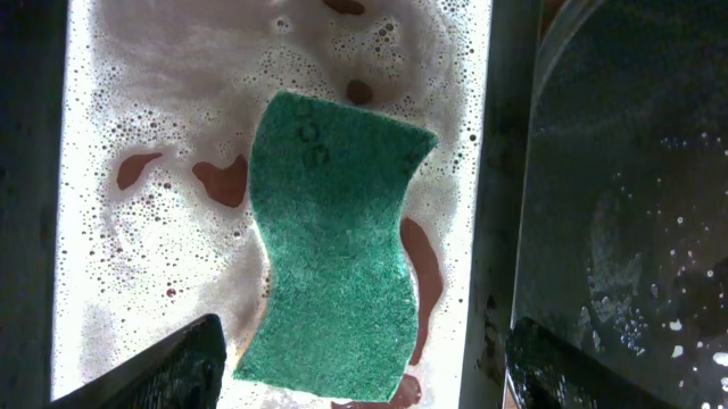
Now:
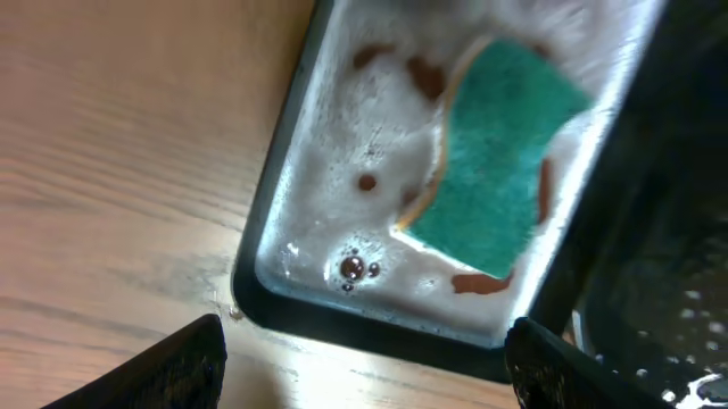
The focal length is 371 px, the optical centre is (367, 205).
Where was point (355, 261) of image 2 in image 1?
out of view
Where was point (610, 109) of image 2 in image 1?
[474, 136]
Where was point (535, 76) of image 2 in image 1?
[337, 130]
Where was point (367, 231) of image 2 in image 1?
hidden
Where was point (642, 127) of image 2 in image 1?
[512, 151]
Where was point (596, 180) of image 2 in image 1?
[484, 228]
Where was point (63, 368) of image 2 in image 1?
out of view
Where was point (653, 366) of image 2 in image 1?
out of view
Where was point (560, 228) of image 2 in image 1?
[463, 299]
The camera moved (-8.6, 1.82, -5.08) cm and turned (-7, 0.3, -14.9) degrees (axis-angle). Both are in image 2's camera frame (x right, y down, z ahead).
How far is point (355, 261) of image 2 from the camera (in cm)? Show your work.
In image 1: out of view, so can't triangulate
Depth ≈ 21.6 cm
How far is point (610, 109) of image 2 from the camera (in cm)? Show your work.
In image 1: (474, 136)
Lens distortion: small
Without the rotation = (474, 136) rotated by (7, -0.3, 14.9) degrees = (495, 119)
Parallax in x = 495 - 610 = -115 px
Pixels from centre = 495 - 367 = 128 px
Depth = (focal length * move right - pixels from centre * move ahead) / parallax = (371 * (-8.6) - 128 * (-5.08)) / (-115) = (-3190.6 - (-650.24)) / (-115) = -2540.36 / (-115) = 22.1 cm
